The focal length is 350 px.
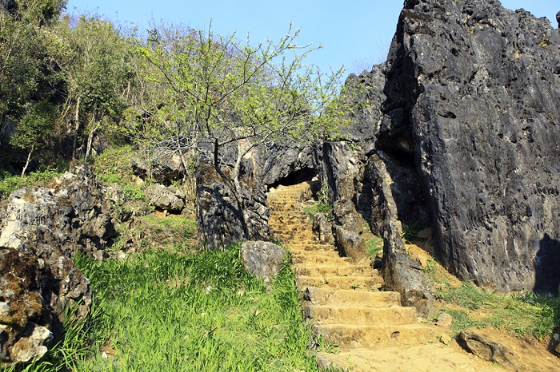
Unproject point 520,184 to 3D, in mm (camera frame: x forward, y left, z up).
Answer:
(8227, -5695, 28)

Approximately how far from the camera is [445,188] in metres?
8.31

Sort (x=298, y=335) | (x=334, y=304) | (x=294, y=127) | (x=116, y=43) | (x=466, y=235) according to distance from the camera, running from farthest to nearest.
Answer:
(x=116, y=43) > (x=294, y=127) > (x=466, y=235) > (x=334, y=304) > (x=298, y=335)

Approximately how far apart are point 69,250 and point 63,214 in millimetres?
1351

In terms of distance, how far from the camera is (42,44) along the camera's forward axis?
630 inches

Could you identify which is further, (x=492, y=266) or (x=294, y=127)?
(x=294, y=127)

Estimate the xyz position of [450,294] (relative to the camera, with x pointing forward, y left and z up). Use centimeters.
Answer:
(734, -361, -229)

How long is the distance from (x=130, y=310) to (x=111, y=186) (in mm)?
7892

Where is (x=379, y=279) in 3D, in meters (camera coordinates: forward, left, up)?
(8.09, -2.32, -2.19)

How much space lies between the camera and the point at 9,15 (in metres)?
14.4

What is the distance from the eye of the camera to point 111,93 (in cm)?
1616

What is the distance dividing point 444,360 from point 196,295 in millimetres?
4129

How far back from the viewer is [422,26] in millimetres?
9656

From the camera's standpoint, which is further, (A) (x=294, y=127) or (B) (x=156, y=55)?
(A) (x=294, y=127)

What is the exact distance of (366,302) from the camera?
689 cm

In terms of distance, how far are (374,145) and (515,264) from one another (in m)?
6.60

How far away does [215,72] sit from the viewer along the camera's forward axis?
8273 mm

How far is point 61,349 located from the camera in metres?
3.89

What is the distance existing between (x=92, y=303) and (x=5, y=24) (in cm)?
1475

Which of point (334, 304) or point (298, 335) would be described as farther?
point (334, 304)

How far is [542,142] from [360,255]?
17.6ft

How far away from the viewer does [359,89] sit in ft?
43.5

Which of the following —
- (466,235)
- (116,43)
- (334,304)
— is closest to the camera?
(334,304)
